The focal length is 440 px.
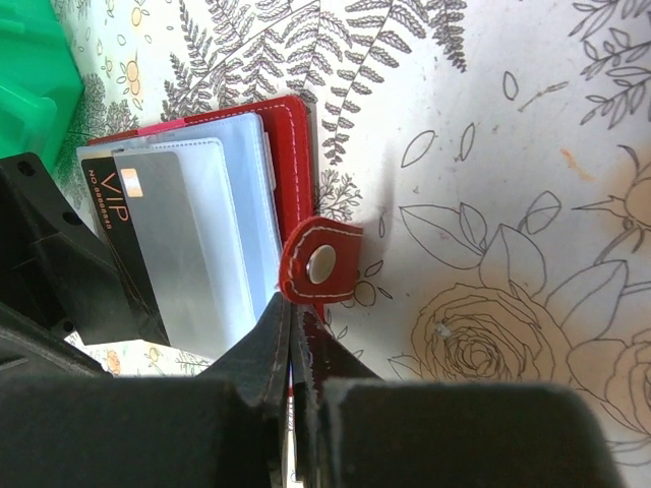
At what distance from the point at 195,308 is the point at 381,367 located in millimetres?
80

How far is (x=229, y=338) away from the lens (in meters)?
0.169

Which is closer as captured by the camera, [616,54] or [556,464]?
[556,464]

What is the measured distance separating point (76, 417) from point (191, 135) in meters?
0.133

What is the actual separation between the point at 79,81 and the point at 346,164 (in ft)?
0.632

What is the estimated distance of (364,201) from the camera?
0.132 meters

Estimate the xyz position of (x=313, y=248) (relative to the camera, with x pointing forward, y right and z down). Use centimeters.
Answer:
(12.1, -0.3, 0.1)

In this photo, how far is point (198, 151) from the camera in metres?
0.146

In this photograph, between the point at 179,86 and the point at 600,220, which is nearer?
the point at 600,220

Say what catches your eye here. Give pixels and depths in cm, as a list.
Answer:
- grey-silver card [170, 254]: 16.9 cm

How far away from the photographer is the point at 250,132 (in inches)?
5.54

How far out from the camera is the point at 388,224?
0.421 feet

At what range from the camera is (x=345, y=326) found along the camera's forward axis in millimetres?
144

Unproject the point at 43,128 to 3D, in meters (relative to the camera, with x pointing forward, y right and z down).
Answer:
(0.221, -0.149, -0.061)

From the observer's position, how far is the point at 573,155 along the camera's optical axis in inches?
3.83

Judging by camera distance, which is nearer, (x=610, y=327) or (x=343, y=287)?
(x=610, y=327)

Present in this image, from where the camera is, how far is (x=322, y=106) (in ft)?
0.450

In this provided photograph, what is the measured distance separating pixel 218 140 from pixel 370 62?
0.055 metres
